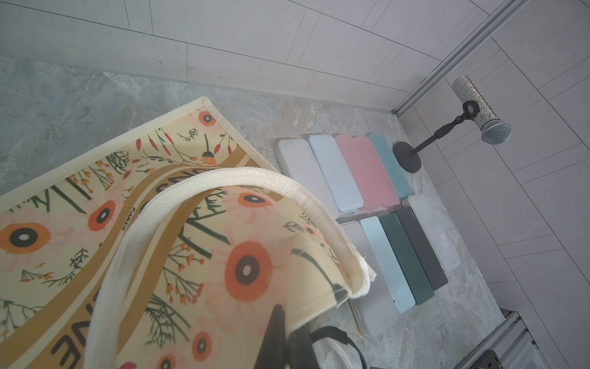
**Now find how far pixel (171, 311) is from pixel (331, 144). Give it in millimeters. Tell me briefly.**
approx 490 millimeters

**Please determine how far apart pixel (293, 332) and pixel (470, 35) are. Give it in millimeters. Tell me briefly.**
Close to 938 millimeters.

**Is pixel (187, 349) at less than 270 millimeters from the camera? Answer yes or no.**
Yes.

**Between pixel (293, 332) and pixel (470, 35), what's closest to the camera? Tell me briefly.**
Pretty sure it's pixel (293, 332).

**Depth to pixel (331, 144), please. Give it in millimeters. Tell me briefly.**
Approximately 542 millimeters.

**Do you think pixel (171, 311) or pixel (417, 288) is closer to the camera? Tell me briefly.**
Pixel (171, 311) is nearer.

